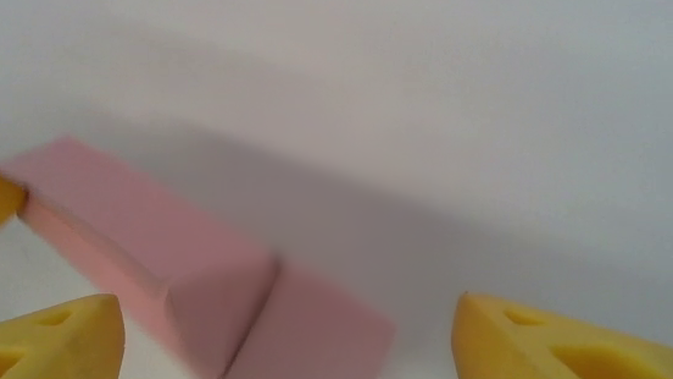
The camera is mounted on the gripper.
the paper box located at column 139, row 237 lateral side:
left
